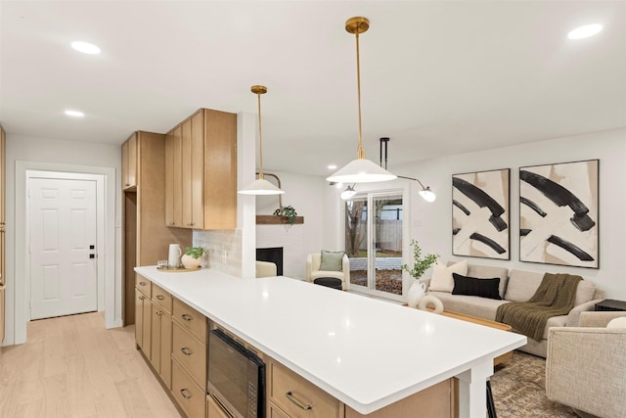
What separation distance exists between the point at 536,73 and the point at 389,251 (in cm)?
453

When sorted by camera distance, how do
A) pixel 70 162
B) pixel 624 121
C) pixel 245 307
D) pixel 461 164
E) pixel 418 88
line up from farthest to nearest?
1. pixel 461 164
2. pixel 70 162
3. pixel 624 121
4. pixel 418 88
5. pixel 245 307

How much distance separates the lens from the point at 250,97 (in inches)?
109

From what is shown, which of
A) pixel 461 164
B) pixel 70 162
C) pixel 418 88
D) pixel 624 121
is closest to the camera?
pixel 418 88

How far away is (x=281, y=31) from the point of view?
1.79 metres

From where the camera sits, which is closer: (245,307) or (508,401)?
(245,307)

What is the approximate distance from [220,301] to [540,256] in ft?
13.2

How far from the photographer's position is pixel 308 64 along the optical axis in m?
2.19

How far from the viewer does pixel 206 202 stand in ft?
10.0

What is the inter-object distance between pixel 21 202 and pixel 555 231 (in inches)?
242

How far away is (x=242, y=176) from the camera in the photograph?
318 cm

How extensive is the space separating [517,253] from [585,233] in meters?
0.81

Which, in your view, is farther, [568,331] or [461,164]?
[461,164]

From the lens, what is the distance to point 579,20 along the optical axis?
1.69 metres

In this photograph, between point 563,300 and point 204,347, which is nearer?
point 204,347

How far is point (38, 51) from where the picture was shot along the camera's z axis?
2.00 m

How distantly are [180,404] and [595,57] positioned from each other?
137 inches

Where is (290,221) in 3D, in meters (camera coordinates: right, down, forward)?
(-0.43, 0.25, 7.04)

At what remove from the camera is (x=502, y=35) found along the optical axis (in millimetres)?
1840

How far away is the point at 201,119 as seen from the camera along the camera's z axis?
122 inches

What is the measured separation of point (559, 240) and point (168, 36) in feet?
15.0

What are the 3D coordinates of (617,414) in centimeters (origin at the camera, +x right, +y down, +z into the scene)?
(204, 137, 240)

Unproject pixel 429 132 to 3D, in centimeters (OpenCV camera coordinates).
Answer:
(129, -84, 396)
